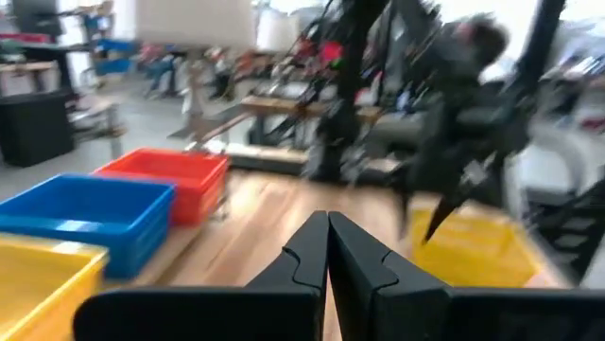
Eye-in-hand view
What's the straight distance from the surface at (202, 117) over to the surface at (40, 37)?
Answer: 158 inches
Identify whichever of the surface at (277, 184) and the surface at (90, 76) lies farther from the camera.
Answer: the surface at (90, 76)
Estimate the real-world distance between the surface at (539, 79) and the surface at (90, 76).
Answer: 199 inches
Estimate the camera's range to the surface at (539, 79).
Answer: 23 inches
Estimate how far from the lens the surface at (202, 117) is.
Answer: 25 inches
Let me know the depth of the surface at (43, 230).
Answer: 11 inches
